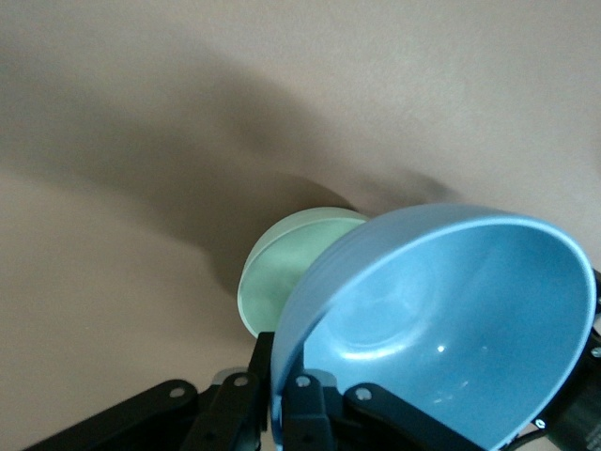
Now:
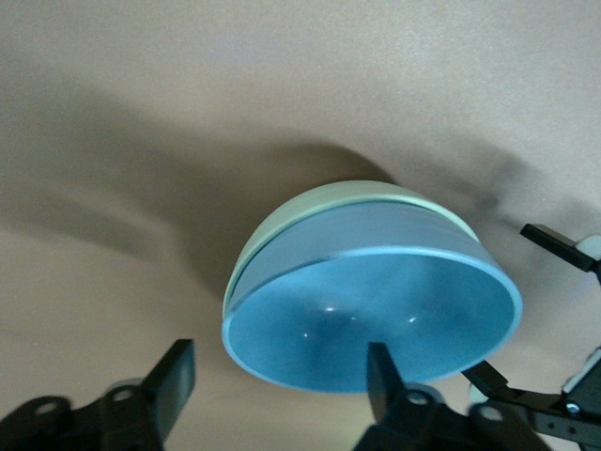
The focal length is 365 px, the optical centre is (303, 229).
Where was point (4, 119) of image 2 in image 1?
[91, 167]
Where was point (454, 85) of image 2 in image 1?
[388, 142]
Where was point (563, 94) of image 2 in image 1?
[460, 146]
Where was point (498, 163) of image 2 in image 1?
[422, 190]
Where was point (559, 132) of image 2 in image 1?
[461, 170]
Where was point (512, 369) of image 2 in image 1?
hidden
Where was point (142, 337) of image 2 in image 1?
[167, 321]
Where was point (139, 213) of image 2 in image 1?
[174, 228]
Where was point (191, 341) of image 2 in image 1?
on the gripper
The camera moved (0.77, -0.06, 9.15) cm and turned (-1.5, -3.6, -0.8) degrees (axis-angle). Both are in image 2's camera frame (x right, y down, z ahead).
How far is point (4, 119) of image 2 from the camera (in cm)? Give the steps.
In image 1: (91, 167)
Lens distortion: small
Without the rotation = (91, 167) rotated by (1.5, 3.6, 0.8) degrees = (121, 157)
Parallax in x = 121 − 4 = 117 px
Pixels from centre = 121 − 303 = -182 px
Depth = (focal length × move right − pixels from centre × move ahead) / parallax = (365 × 0.77 − (-182) × 9.15) / 117 = (281.05 − (-1665.3)) / 117 = 1946.35 / 117 = 16.6 cm
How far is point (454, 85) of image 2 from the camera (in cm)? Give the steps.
In image 1: (388, 142)
Lens distortion: small
Without the rotation = (388, 142) rotated by (1.5, 3.6, 0.8) degrees = (415, 132)
Parallax in y = 132 − 85 = 47 px
Pixels from centre = 132 − 229 = -97 px
Depth = (focal length × move down − pixels from centre × move ahead) / parallax = (365 × (-0.06) − (-97) × 9.15) / 47 = (-21.9 − (-887.55)) / 47 = 865.65 / 47 = 18.4 cm
